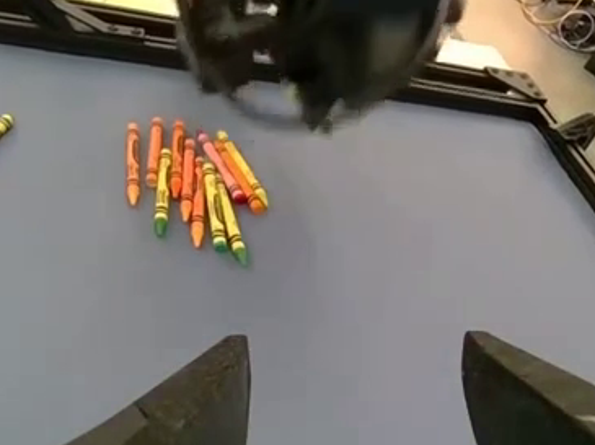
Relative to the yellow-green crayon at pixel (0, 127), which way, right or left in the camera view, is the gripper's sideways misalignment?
Right

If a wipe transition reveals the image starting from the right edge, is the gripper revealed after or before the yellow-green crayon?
Before

